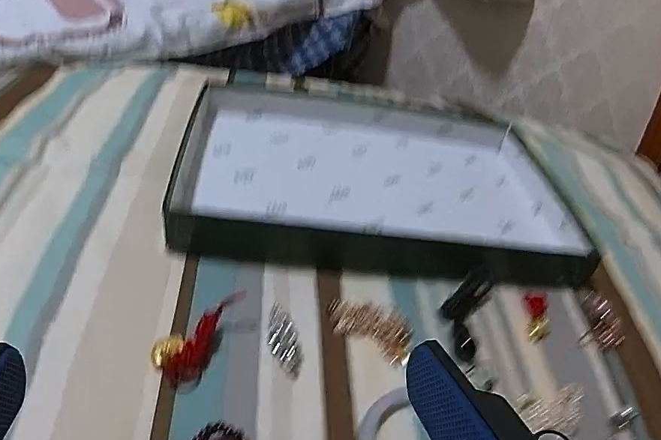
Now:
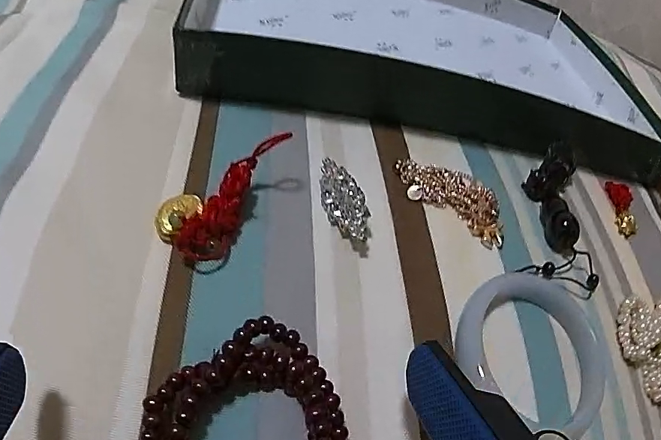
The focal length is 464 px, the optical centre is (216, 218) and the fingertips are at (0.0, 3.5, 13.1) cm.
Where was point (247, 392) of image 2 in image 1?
out of view
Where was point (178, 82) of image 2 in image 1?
[168, 240]
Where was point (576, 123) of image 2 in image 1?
[496, 251]
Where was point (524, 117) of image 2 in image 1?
[448, 252]
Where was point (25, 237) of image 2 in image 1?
[60, 365]
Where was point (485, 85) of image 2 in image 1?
[409, 240]
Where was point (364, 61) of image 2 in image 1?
[307, 229]
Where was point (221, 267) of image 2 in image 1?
[195, 387]
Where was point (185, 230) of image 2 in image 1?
[170, 363]
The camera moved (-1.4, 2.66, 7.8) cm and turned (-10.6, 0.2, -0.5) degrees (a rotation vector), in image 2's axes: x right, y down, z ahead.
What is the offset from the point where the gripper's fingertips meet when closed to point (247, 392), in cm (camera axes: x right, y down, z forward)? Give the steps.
Match in image 1: out of view, so can't triangulate
Depth ≈ 12.6 cm
Right of the camera ≈ 0.9 cm
Down from the camera ≈ 5.0 cm
From the fingertips = (right, down, depth) − fingertips = (0.9, 5.0, 12.6) − (0.0, 3.5, 13.1) = (0.9, 1.5, -0.5) cm
Between the fingers? maybe
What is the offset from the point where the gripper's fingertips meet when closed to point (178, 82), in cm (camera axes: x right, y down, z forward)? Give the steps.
Match in image 1: (168, 240)
Lens distortion: too large to triangulate
Depth ≈ 21.3 cm
Right of the camera ≈ -1.8 cm
Down from the camera ≈ -6.5 cm
From the fingertips = (right, down, depth) − fingertips = (-1.8, -6.5, 21.3) − (0.0, 3.5, 13.1) = (-1.8, -10.0, 8.2) cm
Between the fingers? no
